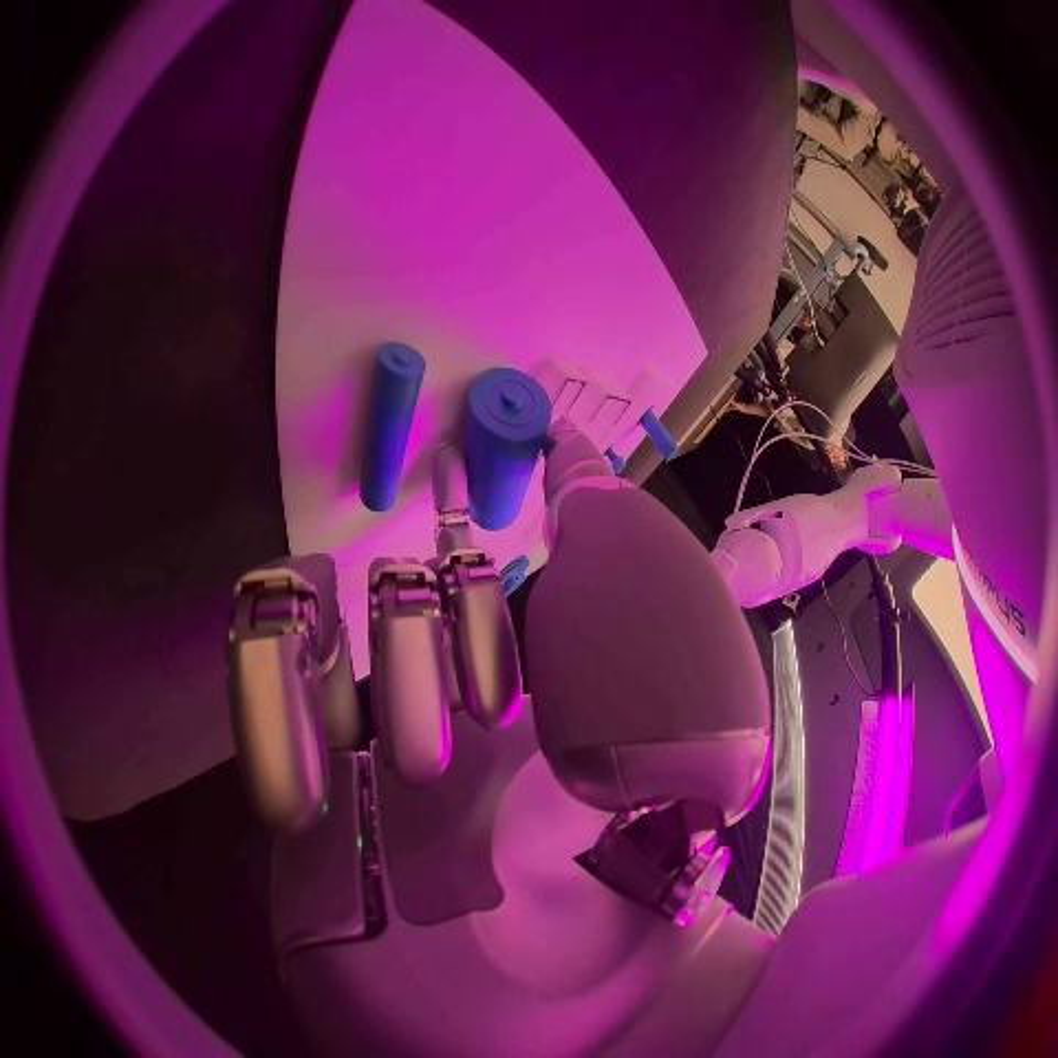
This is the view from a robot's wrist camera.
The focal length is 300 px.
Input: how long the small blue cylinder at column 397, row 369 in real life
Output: about 4.8 centimetres
